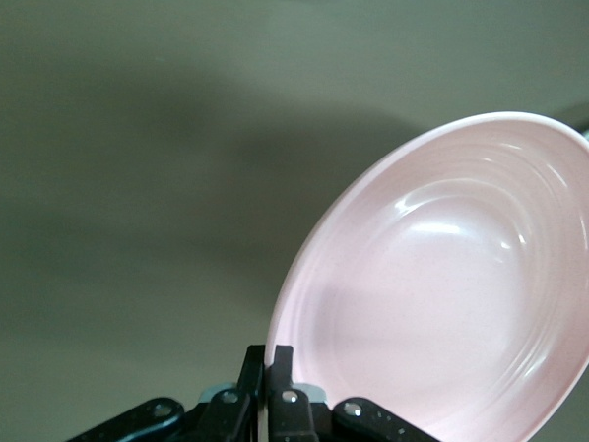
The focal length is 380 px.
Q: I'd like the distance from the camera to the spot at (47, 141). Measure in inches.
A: 10.7
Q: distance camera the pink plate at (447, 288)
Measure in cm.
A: 18.2
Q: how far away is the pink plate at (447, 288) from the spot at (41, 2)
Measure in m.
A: 0.293
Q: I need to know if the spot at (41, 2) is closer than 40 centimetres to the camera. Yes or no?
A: Yes.
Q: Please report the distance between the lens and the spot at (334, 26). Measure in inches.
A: 10.6
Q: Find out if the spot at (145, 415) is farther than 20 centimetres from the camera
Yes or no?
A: No.
